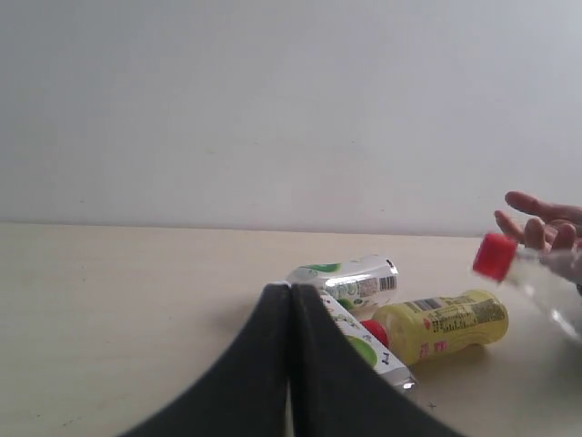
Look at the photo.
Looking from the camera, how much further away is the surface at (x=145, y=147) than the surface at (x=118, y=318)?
18.2 cm.
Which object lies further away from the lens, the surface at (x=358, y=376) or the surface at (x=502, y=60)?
The surface at (x=502, y=60).
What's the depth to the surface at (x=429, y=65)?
74.4 cm.
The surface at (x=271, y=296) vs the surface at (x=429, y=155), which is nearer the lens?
The surface at (x=271, y=296).
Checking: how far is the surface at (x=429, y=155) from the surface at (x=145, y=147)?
49.4 cm.
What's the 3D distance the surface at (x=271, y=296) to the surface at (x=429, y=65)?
72.2 cm.
